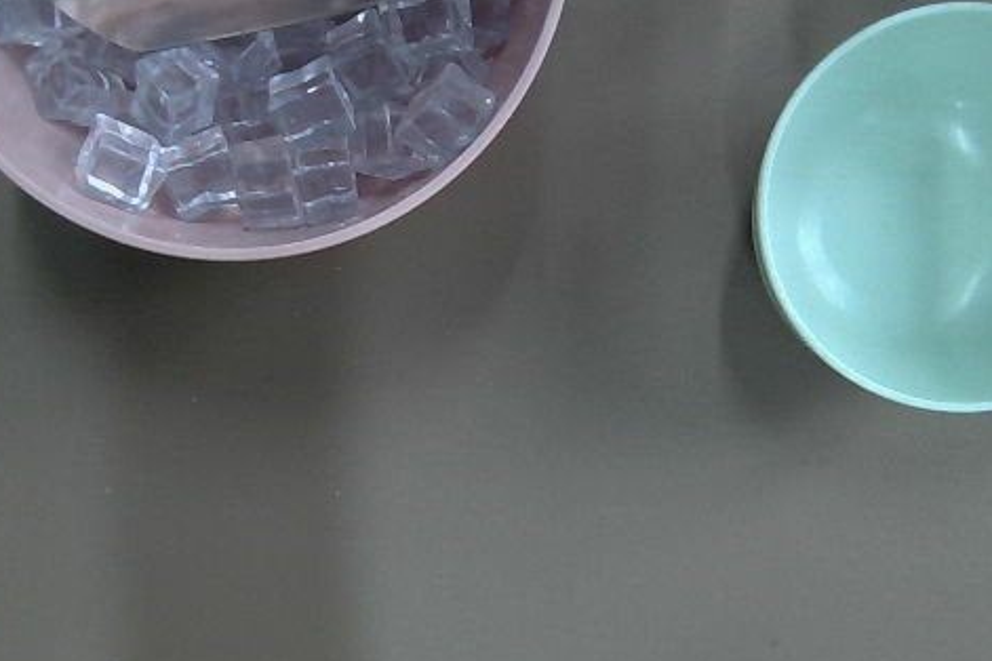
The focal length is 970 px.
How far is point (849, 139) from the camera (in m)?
0.357
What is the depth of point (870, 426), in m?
0.373
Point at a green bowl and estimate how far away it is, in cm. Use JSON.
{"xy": [936, 194], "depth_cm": 36.2}
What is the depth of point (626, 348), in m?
0.375
